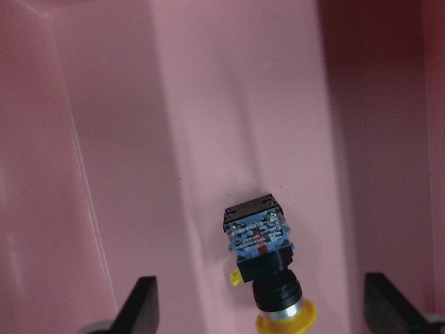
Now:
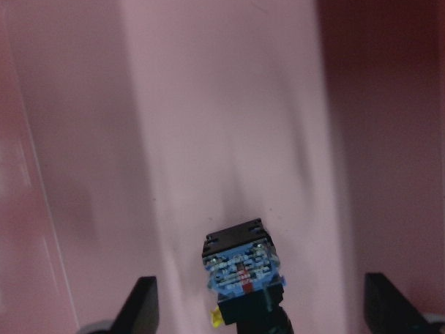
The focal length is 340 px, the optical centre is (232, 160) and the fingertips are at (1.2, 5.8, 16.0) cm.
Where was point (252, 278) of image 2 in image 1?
[266, 241]
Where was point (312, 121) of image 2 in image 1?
[315, 111]
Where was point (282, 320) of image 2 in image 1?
[292, 279]
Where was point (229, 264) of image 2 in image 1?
[247, 230]
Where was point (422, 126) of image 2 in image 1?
[411, 117]
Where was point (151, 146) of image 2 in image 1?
[177, 133]
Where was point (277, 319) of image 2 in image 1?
[288, 278]
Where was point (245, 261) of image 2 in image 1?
[260, 227]
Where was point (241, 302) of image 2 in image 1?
[257, 262]
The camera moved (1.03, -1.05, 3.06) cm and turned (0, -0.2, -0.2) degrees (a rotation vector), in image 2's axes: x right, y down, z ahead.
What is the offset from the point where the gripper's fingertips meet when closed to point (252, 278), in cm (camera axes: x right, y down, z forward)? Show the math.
Match in image 1: (266, 241)
Lens distortion: small
With the camera's turn undone = (266, 241) rotated by (0, 0.2, 0.2) degrees = (267, 241)
Shift in y = 241 - 278 = -37 px
Pixels from centre = 241 - 160 = 81 px
Depth = (focal length * move down - pixels from centre * move ahead) / shift = (340 * (-1.05) - 81 * 3.06) / (-37) = (-357 - 247.86) / (-37) = -604.86 / (-37) = 16.3 cm
Right of the camera = (x - centre x) * depth / focal length = (252 - 232) * 16.3 / 340 = 1.0 cm
Down from the camera = (y - centre y) * depth / focal length = (278 - 160) * 16.3 / 340 = 5.7 cm
From the fingertips = (right, down, depth) - fingertips = (1.0, 5.7, 16.3) - (1.2, 5.8, 16.0) = (-0.2, -0.1, 0.3) cm
Between the fingers? yes
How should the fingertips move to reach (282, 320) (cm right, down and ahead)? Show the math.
Match in image 1: (292, 279)
Lens distortion: small
With the camera's turn undone = (292, 279) rotated by (0, 0.2, 0.2) degrees = (293, 279)
Shift in y = 279 - 320 = -41 px
Pixels from centre = 279 - 160 = 119 px
Depth = (focal length * move down - pixels from centre * move ahead) / shift = (340 * (-1.05) - 119 * 3.06) / (-41) = (-357 - 364.14) / (-41) = -721.14 / (-41) = 17.6 cm
Right of the camera = (x - centre x) * depth / focal length = (282 - 232) * 17.6 / 340 = 2.6 cm
Down from the camera = (y - centre y) * depth / focal length = (320 - 160) * 17.6 / 340 = 8.3 cm
From the fingertips = (right, down, depth) - fingertips = (2.6, 8.3, 17.6) - (1.2, 5.8, 16.0) = (1.4, 2.5, 1.6) cm
Between the fingers? no
